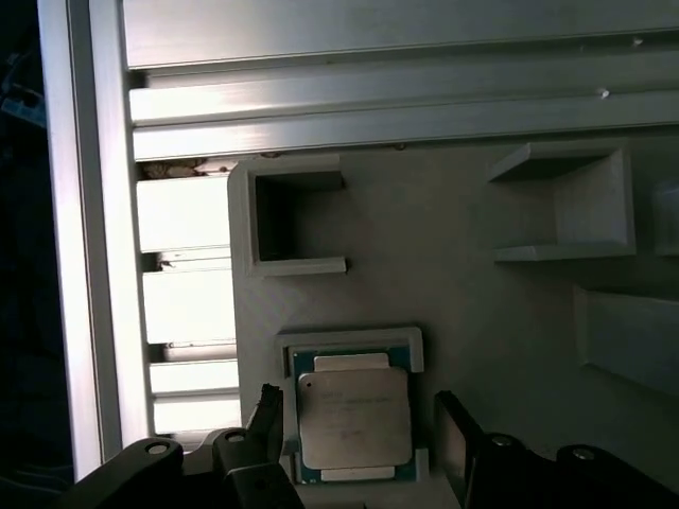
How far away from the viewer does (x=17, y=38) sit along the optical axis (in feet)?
3.35

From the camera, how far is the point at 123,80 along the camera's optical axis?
0.18 m

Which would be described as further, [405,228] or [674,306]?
[405,228]

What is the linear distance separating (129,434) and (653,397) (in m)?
0.22

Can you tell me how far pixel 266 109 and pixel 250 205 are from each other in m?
0.07

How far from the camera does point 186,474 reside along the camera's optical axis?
0.324ft

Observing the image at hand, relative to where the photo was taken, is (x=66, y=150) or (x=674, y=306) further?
(x=66, y=150)

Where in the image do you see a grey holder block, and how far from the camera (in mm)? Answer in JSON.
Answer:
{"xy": [445, 296], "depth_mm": 174}

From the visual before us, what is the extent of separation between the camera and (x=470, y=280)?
174 millimetres

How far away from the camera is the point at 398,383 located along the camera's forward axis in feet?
0.52

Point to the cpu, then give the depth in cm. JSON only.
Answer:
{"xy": [353, 419], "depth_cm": 16.0}

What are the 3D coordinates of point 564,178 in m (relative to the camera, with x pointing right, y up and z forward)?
(0.089, 0.033, 0.163)

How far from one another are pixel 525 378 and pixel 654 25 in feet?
0.52

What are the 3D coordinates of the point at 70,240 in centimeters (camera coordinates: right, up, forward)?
(-11.7, 1.0, 18.2)

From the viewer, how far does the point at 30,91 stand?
1.02 m

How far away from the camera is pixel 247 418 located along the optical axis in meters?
0.18

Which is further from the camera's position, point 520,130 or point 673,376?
point 520,130

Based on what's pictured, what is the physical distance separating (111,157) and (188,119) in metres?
0.04

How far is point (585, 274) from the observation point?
0.566 ft
